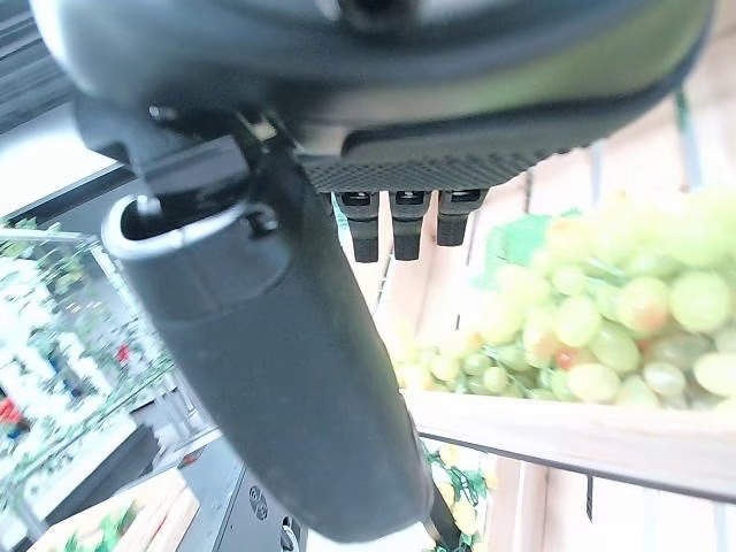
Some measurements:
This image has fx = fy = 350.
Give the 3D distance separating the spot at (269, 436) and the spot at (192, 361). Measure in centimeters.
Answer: 2.5 centimeters
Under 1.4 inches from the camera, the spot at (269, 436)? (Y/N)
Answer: N
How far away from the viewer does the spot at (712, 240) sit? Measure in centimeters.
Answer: 16.1 centimeters
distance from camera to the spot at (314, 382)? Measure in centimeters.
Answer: 7.1 centimeters
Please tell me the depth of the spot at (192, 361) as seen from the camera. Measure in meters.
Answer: 0.063 meters
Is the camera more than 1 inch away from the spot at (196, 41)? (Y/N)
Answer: Y
